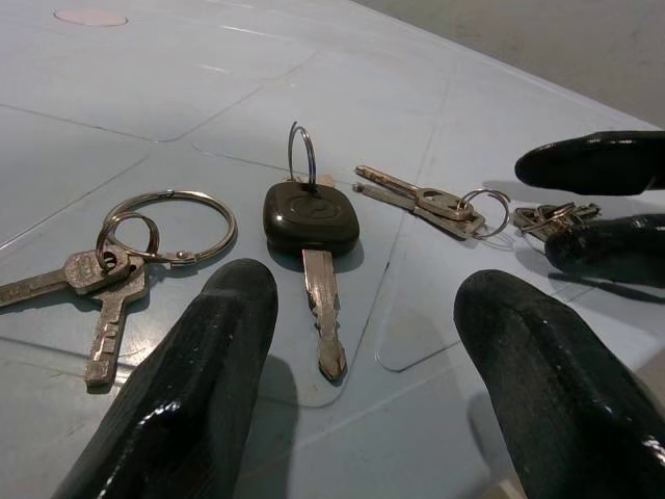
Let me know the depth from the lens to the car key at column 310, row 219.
~14.1 cm.
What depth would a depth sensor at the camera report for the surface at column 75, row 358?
~10.2 cm.
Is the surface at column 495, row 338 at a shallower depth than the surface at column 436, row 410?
Yes.
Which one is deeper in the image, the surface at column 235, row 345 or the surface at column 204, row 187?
The surface at column 204, row 187.
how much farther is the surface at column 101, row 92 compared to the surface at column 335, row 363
~10.7 cm.
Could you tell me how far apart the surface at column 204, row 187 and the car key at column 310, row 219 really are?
~5.2 cm.
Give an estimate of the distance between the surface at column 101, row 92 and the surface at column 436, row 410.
~22.1 cm.
